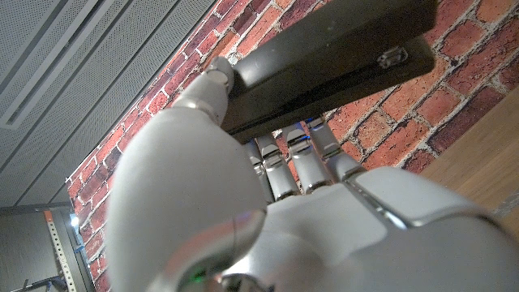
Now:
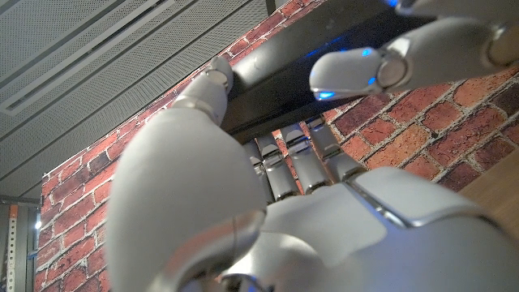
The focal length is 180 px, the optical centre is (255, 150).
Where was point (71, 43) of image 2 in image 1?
[46, 39]
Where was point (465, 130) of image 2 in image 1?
[490, 49]
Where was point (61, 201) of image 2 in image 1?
[90, 200]
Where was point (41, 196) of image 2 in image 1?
[70, 199]
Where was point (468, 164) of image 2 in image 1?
[491, 87]
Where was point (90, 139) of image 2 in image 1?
[98, 136]
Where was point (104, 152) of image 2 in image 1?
[115, 147]
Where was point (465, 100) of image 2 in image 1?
[490, 15]
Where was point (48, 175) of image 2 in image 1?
[70, 179]
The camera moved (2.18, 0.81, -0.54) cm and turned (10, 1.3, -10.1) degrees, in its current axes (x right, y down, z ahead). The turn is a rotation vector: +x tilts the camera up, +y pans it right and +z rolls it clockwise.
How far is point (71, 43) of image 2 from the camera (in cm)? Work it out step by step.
In image 1: (46, 39)
Lens distortion: small, but non-square pixels can throw off triangulation
Estimated depth ≈ 102.2 cm
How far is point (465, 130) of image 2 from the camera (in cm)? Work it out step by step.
In image 1: (490, 49)
Lens distortion: small, but non-square pixels can throw off triangulation
Estimated depth ≈ 46.6 cm
